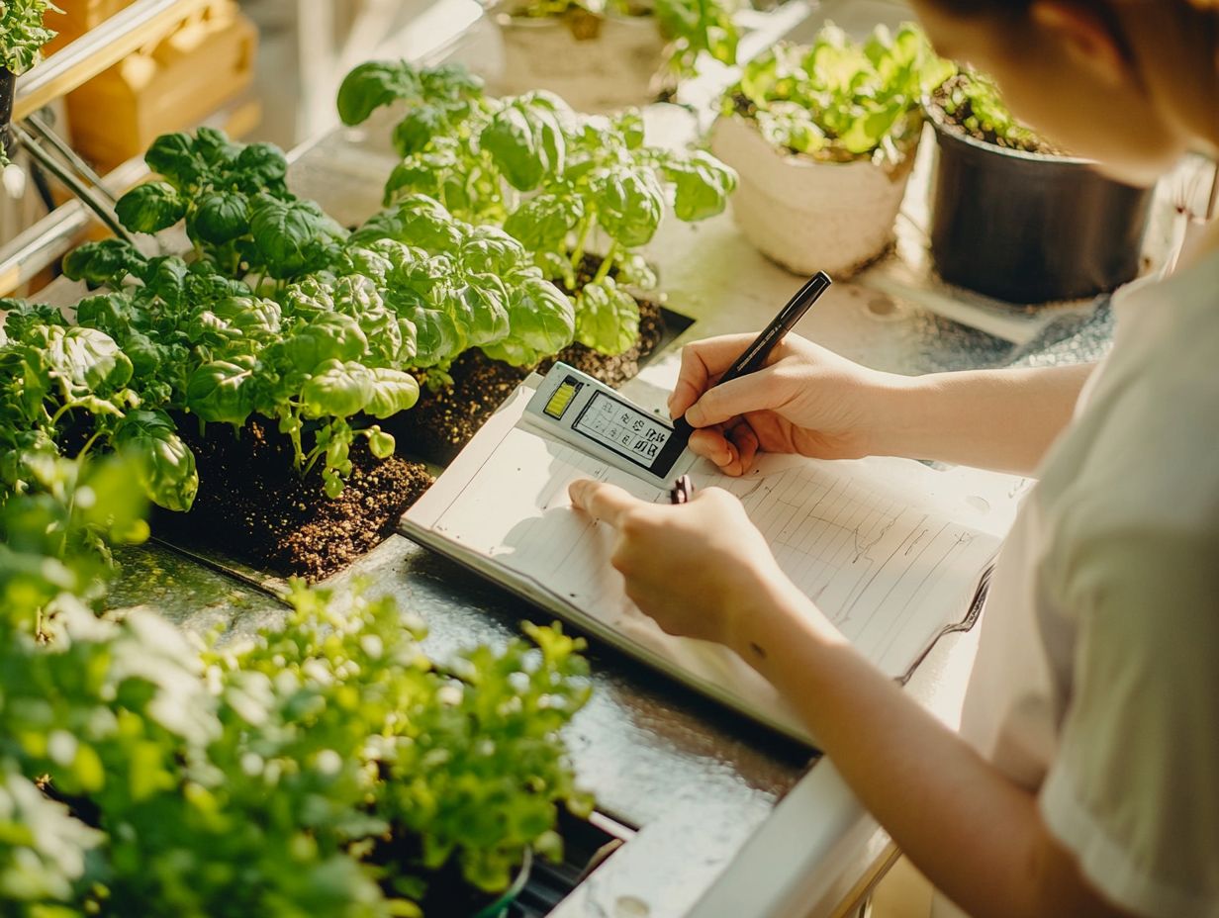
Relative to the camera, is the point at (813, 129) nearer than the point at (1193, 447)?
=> No.
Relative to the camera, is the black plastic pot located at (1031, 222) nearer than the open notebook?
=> No.
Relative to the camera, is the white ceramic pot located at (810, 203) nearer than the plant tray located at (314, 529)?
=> No.
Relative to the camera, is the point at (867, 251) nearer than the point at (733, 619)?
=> No.
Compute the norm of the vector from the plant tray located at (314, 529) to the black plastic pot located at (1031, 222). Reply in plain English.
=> It's about 58 centimetres.
